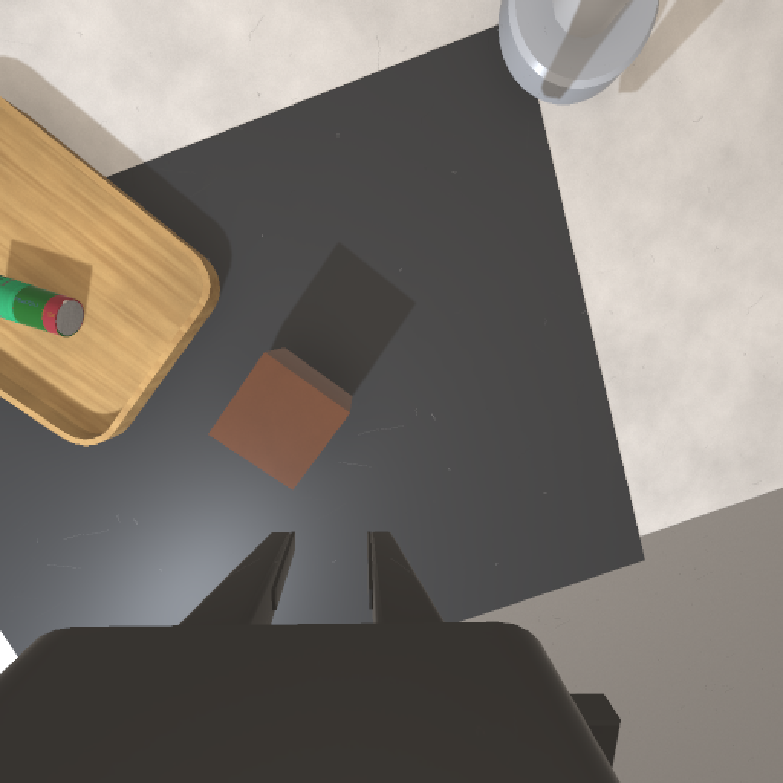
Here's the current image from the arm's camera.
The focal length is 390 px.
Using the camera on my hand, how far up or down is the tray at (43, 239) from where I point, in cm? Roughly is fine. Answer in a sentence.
In the wrist camera image, the vertical offset of the tray from the gripper's pointing line is 13 centimetres up.
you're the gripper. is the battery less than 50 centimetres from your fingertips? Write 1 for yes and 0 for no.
1
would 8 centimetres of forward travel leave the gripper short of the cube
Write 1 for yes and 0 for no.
1
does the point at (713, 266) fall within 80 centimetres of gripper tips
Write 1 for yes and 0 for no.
1
